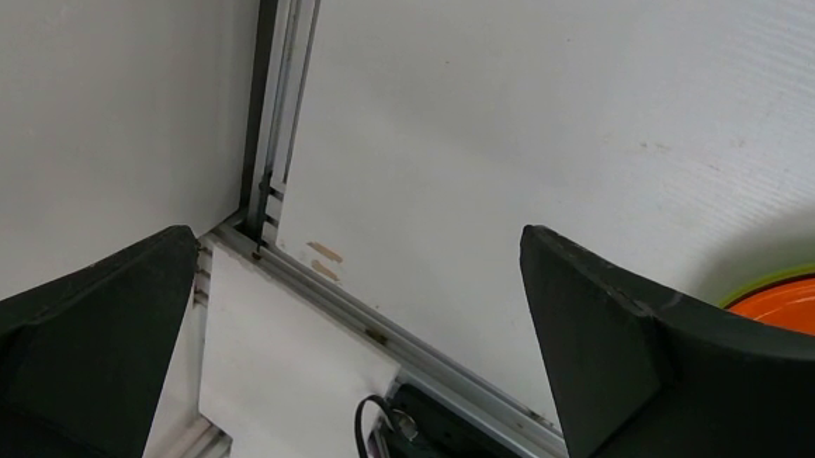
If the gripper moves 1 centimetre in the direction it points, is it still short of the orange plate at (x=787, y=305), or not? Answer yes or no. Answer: yes
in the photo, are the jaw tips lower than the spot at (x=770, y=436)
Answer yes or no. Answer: no
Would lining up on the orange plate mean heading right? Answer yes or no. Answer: yes
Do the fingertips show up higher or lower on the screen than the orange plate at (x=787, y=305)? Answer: higher
